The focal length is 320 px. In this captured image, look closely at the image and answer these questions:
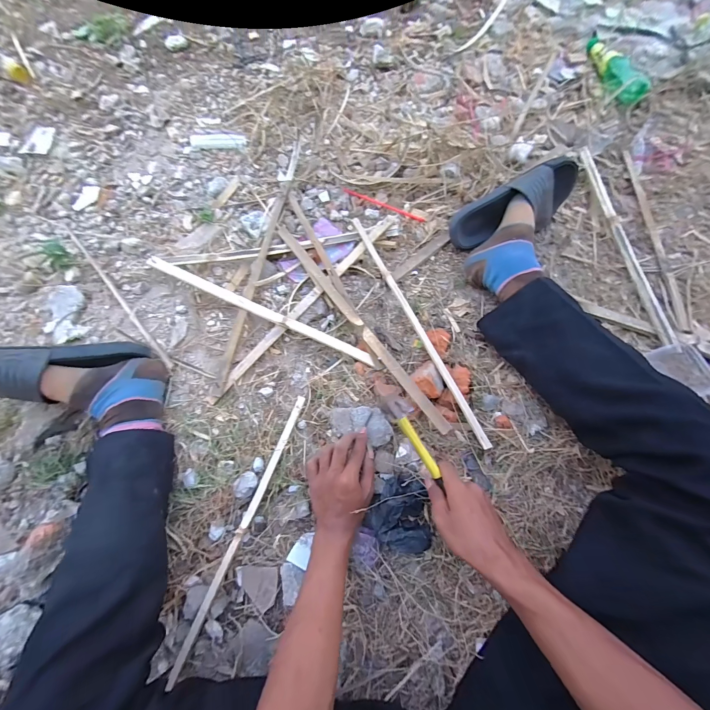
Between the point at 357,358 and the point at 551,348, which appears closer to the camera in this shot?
the point at 551,348

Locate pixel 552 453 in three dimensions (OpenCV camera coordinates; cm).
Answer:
(29.5, 14.7, 47.3)

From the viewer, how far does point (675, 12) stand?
0.875m

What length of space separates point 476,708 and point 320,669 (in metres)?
0.179

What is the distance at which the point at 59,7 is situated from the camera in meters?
0.952

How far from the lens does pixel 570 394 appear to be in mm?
432

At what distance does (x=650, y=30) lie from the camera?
889 mm

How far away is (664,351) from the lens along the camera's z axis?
0.515m

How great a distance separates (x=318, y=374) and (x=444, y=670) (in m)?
0.439

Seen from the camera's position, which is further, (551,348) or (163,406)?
(163,406)

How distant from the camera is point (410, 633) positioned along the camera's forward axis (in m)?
0.423

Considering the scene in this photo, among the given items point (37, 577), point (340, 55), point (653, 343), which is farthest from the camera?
point (340, 55)

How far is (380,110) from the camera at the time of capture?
0.809 m

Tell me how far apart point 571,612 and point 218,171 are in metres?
0.987

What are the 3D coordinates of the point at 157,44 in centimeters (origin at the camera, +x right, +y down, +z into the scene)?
(-57.0, -89.5, 91.3)

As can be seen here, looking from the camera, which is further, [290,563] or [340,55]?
[340,55]

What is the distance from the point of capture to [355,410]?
0.515 metres

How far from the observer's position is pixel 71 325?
0.624 metres

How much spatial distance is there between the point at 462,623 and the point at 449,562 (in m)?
0.067

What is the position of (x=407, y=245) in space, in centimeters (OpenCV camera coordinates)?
(11.2, -23.2, 67.4)

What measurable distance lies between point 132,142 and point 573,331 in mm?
1046

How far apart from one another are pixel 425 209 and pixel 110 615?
81.4cm

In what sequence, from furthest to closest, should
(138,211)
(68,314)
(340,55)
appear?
(340,55) → (138,211) → (68,314)
